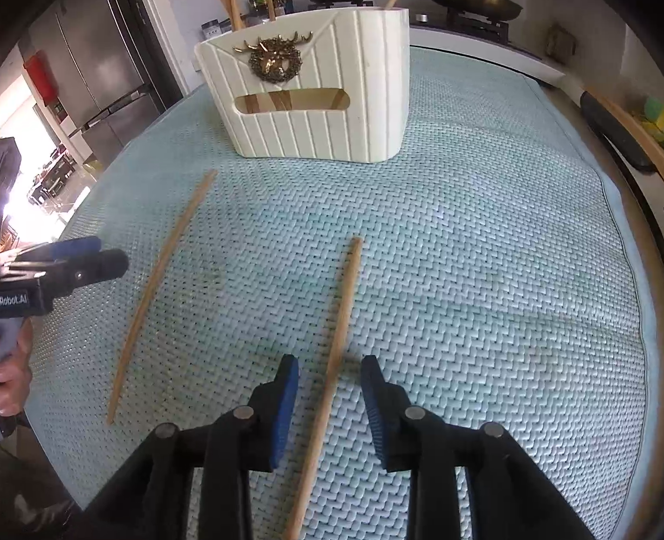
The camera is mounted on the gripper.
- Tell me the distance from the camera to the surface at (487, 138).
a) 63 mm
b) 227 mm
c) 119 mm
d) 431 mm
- b) 227 mm
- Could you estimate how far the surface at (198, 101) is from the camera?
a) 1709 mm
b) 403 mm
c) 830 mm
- b) 403 mm
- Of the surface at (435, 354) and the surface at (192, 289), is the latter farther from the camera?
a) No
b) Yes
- b) Yes
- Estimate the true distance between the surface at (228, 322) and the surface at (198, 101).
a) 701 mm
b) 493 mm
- b) 493 mm
